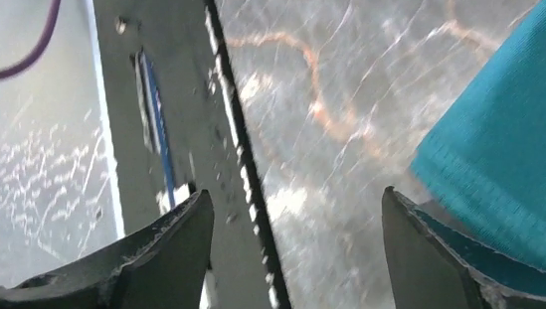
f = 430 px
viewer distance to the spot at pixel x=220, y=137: 23.4 centimetres
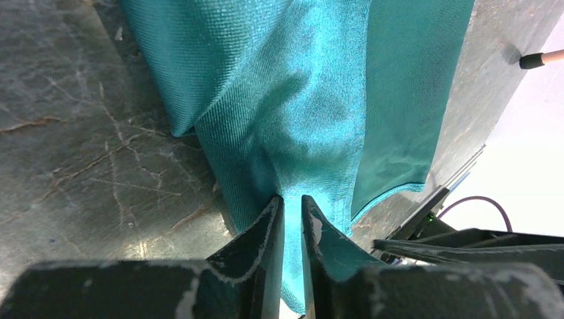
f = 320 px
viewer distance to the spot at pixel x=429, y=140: 24.0 centimetres
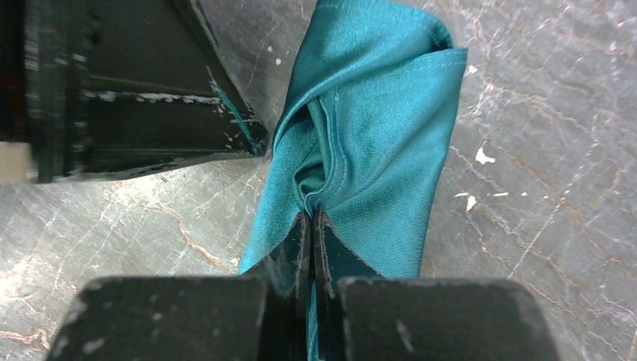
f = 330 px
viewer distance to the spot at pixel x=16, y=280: 16.1 centimetres
